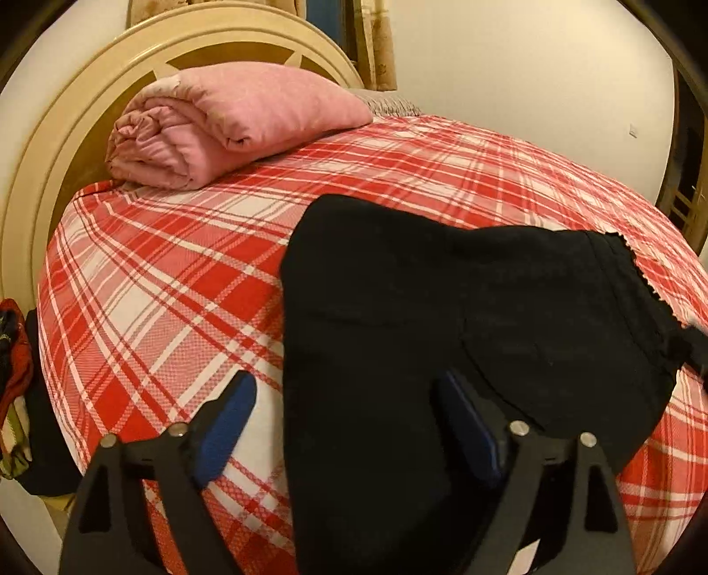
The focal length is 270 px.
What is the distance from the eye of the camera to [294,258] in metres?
0.154

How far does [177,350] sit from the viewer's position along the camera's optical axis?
15.2 centimetres

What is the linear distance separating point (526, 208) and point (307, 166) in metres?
0.330

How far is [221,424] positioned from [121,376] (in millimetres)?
137

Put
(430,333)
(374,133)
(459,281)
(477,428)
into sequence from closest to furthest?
1. (477,428)
2. (430,333)
3. (459,281)
4. (374,133)

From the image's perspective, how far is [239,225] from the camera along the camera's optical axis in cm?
24.8

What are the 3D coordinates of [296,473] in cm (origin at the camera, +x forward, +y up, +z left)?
(8.7, -6.5, 1.9)

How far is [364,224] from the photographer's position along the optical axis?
172 millimetres

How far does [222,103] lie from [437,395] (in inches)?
16.07

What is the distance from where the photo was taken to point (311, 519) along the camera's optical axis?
7.4cm

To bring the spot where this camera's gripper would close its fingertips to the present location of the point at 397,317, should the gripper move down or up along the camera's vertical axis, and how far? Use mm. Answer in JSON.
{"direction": "up", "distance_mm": 27}

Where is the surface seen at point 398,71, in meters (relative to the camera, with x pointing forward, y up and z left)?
(1.244, 1.474, -0.337)

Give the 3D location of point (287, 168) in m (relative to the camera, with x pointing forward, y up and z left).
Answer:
(0.379, 0.208, 0.091)

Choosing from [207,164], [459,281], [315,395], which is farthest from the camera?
[207,164]

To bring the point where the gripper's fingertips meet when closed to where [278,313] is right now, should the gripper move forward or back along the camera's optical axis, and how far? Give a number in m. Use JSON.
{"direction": "forward", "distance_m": 0.039}

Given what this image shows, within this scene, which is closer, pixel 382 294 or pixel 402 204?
pixel 382 294

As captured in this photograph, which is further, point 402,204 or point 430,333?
point 402,204

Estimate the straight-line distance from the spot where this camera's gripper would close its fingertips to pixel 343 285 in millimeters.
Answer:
45

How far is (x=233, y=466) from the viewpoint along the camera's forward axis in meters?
0.108

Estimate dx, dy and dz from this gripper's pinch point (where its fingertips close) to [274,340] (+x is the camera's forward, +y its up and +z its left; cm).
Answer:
(2.6, 1.2, 4.3)

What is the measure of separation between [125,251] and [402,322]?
0.320m

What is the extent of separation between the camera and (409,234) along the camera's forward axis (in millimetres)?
169

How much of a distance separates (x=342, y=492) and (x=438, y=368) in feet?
0.224

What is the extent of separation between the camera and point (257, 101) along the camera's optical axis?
0.301m

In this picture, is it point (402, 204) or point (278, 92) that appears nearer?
point (402, 204)

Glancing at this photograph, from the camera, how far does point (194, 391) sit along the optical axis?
0.440 ft

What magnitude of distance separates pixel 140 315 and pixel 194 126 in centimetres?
30.2
